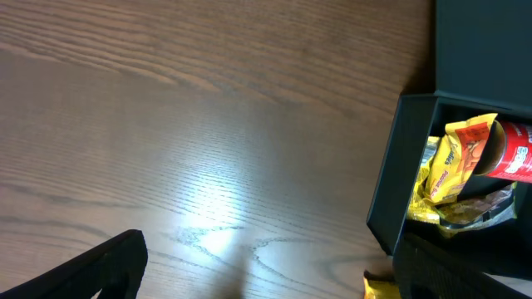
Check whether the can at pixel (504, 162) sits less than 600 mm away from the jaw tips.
Yep.
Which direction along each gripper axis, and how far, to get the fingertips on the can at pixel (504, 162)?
253 mm right; 65 mm down; 179 mm forward.
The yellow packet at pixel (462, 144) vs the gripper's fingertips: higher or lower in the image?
Higher.
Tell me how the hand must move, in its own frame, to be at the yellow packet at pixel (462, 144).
216 mm right; 52 mm down; 198 mm forward.
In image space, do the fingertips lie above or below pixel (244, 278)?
Above.
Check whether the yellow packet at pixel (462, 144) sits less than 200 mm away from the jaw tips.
Nope.
